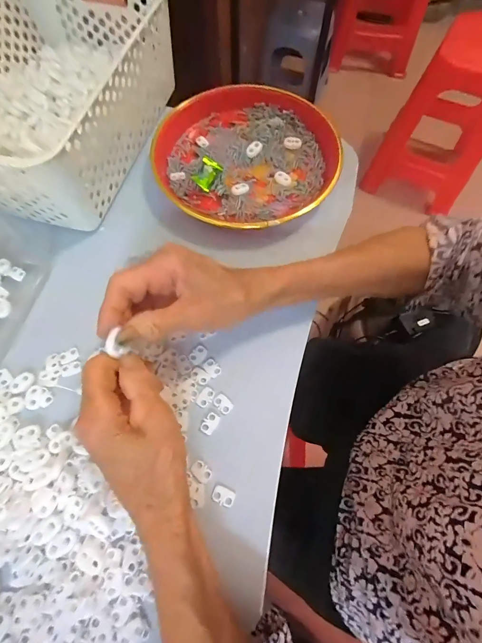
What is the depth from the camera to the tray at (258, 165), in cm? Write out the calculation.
Edge pixels: (150, 157), (343, 157)
Actual size across the view ≈ 23.4 cm
Size in the image = 343 − 150 = 193 px
Focal length ≈ 320 px
Depth = focal length × actual size ÷ size in the image = 320 × 23.4 ÷ 193 = 38.8 cm
